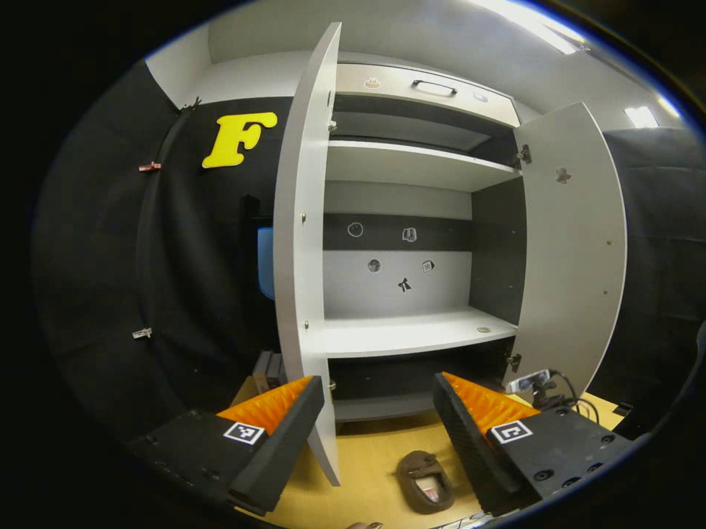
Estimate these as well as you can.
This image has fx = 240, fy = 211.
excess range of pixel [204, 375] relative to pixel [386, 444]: 28.5 centimetres
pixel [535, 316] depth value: 39.2 centimetres
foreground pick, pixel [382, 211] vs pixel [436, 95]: Pixel [436, 95]
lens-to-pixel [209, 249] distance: 69.5 centimetres
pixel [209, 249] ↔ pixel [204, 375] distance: 55.5 centimetres
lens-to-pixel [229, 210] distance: 70.7 centimetres
